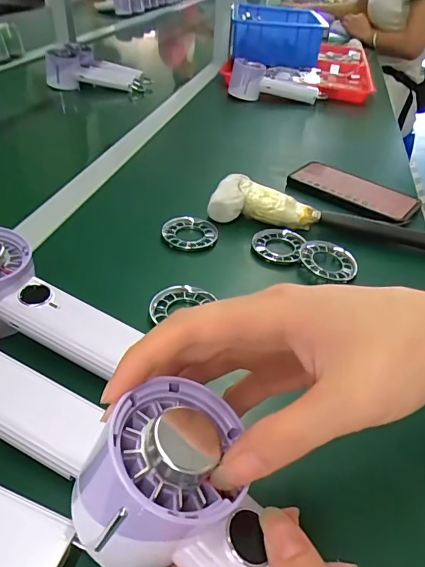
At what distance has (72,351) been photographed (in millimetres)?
285

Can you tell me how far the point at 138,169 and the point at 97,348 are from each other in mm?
273

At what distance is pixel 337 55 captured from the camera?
4.045 feet

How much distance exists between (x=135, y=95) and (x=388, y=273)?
25.71 inches

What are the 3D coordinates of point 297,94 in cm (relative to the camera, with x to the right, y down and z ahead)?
(17.1, -38.1, 84.8)

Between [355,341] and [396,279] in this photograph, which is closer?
[355,341]

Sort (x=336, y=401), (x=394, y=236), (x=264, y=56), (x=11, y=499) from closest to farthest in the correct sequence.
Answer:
(x=336, y=401) → (x=11, y=499) → (x=394, y=236) → (x=264, y=56)

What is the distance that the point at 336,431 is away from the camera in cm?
16.2

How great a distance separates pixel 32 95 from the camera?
0.841 meters

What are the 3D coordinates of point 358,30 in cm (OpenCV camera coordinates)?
(56.9, -99.0, 164.7)

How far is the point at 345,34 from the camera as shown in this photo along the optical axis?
162.2 cm

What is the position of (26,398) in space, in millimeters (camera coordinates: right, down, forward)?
(-108, 66, 244)

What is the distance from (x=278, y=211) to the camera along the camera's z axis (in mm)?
453

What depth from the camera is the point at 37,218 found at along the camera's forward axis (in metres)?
0.420

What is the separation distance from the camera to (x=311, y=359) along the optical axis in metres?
0.176

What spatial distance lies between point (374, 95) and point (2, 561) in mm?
1021

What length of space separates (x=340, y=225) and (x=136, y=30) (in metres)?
1.528

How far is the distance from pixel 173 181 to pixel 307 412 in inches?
16.13

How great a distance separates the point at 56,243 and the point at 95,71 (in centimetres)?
53.2

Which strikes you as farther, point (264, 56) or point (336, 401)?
point (264, 56)

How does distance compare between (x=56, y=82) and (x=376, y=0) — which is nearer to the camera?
(x=56, y=82)

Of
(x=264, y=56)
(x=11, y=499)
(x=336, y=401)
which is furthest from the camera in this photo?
(x=264, y=56)

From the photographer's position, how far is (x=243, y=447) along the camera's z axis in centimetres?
16.6
